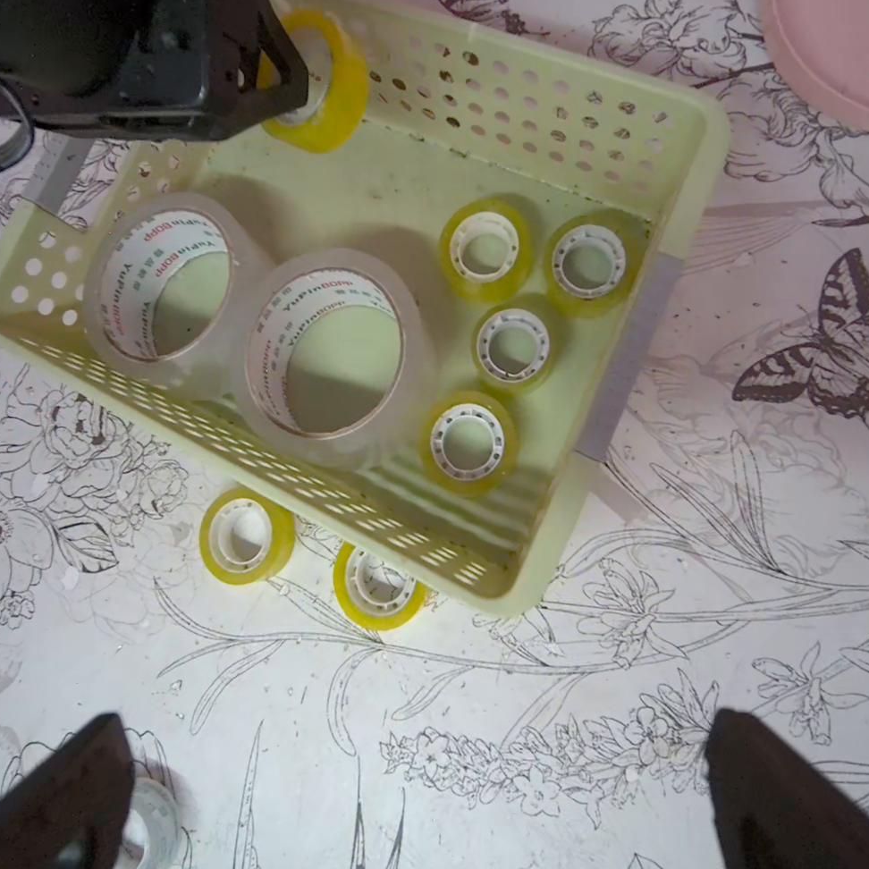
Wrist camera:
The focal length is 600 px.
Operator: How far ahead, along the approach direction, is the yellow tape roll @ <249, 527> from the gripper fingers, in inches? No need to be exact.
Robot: The yellow tape roll @ <249, 527> is 8 inches ahead.
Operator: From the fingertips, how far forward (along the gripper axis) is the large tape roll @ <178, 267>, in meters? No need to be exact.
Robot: Around 0.30 meters to go.
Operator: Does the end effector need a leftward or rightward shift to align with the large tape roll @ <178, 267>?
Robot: For the large tape roll @ <178, 267>, it's left.
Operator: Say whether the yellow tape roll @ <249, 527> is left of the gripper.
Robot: Yes.
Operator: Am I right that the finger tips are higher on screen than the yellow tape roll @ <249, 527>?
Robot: No.
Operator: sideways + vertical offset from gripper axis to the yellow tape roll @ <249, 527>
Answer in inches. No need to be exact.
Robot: Aligning the claw with the yellow tape roll @ <249, 527> in gripper coordinates takes 4 inches to the left and 5 inches down.
